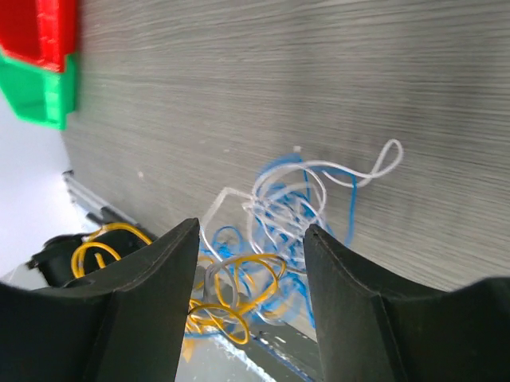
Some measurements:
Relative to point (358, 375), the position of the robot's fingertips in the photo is higher.
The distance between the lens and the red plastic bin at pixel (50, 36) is 37.5 cm.
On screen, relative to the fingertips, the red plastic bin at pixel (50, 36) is higher.
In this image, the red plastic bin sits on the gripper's left.
